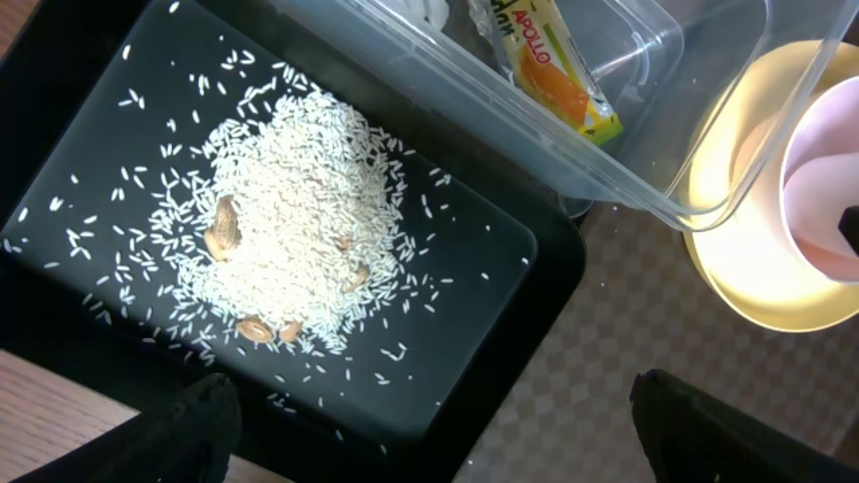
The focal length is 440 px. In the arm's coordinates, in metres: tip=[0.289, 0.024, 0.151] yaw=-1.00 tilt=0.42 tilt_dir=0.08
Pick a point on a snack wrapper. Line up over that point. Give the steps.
Snack wrapper: pixel (538, 48)
Going straight down, the gripper lands at: (373, 277)
Error right in the image ≈ 0.089 m
Error up in the image ≈ 0.128 m
Image right, in the arm's axes = (cos(yaw), sin(yaw)) = (cos(-1.00), sin(-1.00)) = (0.540, -0.841)
Image up, in the arm's axes = (-sin(yaw), cos(yaw)) = (0.841, 0.540)
Move = error right · image right + error up · image up = 0.089 · (0.540, -0.841) + 0.128 · (0.841, 0.540) = (0.156, -0.006) m
New position = tip + move = (0.289, 0.024) + (0.156, -0.006) = (0.445, 0.018) m
Distance to move = √(0.156² + (-0.006)²) = 0.156 m
Lined up before the move (within 0.02 m)? 0.156 ≥ 0.02, so no
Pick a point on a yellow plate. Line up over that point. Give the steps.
Yellow plate: pixel (771, 287)
Going straight down, the gripper lands at: (373, 277)
Error right in the image ≈ 0.271 m
Error up in the image ≈ -0.013 m
Image right, in the arm's axes = (cos(yaw), sin(yaw)) = (cos(-1.00), sin(-1.00)) = (0.540, -0.841)
Image up, in the arm's axes = (-sin(yaw), cos(yaw)) = (0.841, 0.540)
Move = error right · image right + error up · image up = 0.271 · (0.540, -0.841) + (-0.013) · (0.841, 0.540) = (0.135, -0.235) m
New position = tip + move = (0.289, 0.024) + (0.135, -0.235) = (0.424, -0.211) m
Distance to move = √(0.135² + (-0.235)²) = 0.271 m
Lined up before the move (within 0.02 m)? 0.271 ≥ 0.02, so no
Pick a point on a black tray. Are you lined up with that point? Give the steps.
Black tray: pixel (463, 362)
Going straight down, the gripper lands at: (373, 277)
Error right in the image ≈ 0.054 m
Error up in the image ≈ -0.055 m
Image right, in the arm's axes = (cos(yaw), sin(yaw)) = (cos(-1.00), sin(-1.00)) = (0.540, -0.841)
Image up, in the arm's axes = (-sin(yaw), cos(yaw)) = (0.841, 0.540)
Move = error right · image right + error up · image up = 0.054 · (0.540, -0.841) + (-0.055) · (0.841, 0.540) = (-0.017, -0.075) m
New position = tip + move = (0.289, 0.024) + (-0.017, -0.075) = (0.272, -0.051) m
Distance to move = √((-0.017)² + (-0.075)²) = 0.077 m
Lined up (within 0.02 m)? 0.077 ≥ 0.02, so no
